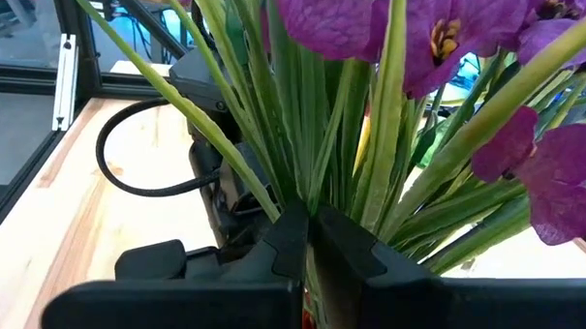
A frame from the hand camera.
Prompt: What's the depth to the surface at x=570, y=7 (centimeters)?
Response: 7.6 centimeters

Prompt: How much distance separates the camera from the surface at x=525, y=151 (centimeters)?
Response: 8.3 centimeters

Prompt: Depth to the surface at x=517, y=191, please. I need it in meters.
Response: 0.094 meters

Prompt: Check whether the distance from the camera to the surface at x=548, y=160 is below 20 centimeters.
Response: yes

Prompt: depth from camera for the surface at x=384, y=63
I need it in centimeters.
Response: 7.7 centimeters

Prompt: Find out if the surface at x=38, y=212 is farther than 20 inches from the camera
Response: no

